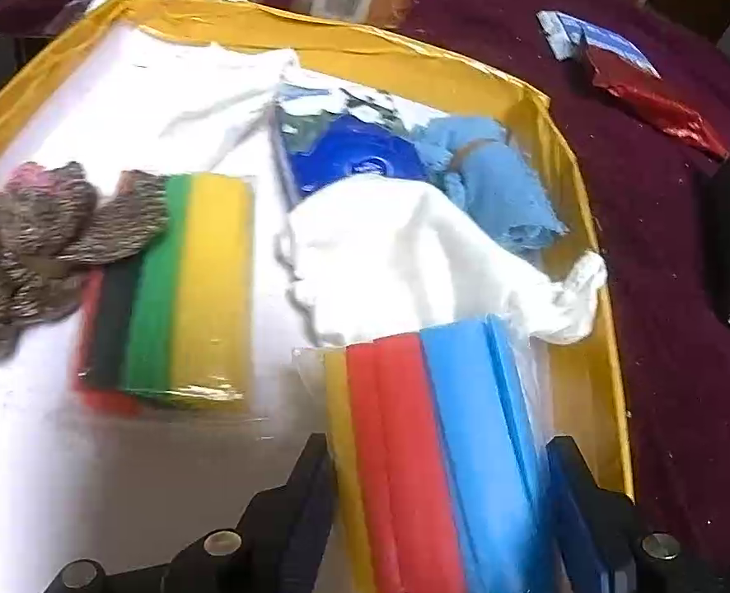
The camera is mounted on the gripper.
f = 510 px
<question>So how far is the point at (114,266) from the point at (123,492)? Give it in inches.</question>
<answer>Best guess: 2.6 in.</answer>
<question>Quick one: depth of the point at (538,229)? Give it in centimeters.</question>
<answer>It's roughly 17.0 cm from the lens.</answer>
